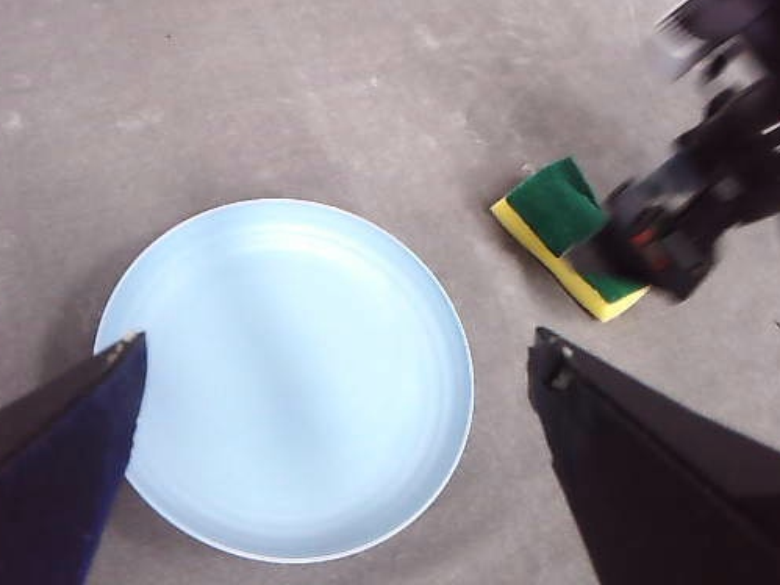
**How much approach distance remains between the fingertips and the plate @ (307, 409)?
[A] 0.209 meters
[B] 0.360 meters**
[A] 0.209 meters

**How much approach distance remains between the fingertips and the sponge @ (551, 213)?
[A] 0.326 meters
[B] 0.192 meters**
[A] 0.326 meters

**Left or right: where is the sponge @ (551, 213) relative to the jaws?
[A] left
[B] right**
[B] right

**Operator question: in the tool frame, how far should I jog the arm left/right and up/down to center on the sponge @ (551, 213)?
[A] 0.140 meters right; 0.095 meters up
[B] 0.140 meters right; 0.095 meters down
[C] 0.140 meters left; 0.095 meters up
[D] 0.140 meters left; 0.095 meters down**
[B] 0.140 meters right; 0.095 meters down

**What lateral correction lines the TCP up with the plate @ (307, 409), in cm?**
1.7 centimeters left.

